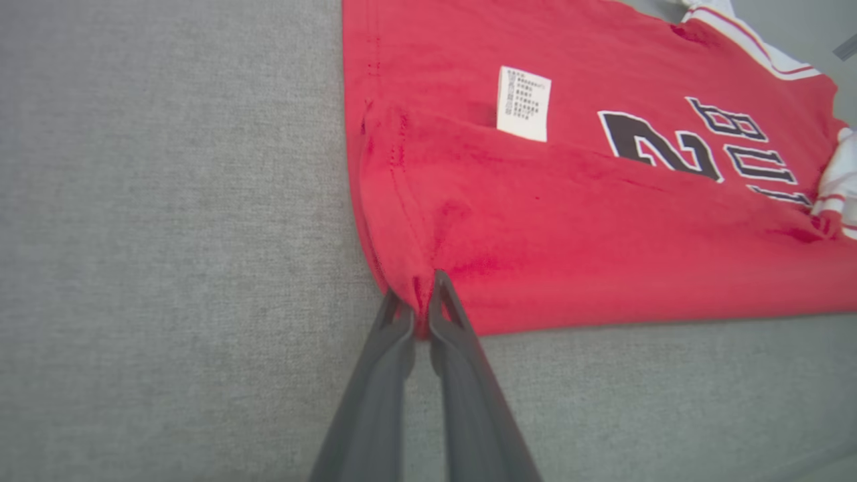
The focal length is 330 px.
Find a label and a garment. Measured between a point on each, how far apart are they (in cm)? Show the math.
Label: pixel (525, 88), depth ≈ 14.4 cm
Garment: pixel (638, 219), depth ≈ 15.3 cm
Offset in the image plane ≈ 8.0 cm
Depth offset = 15.3 - 14.4 = 0.9 cm
Straight-line distance = √(offset in the image plane² + depth offset²) = √(8.0² + 0.9²) = 8.1 cm
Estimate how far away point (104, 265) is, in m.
0.105
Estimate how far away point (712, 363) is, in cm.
14.6
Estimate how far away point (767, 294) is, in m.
0.155
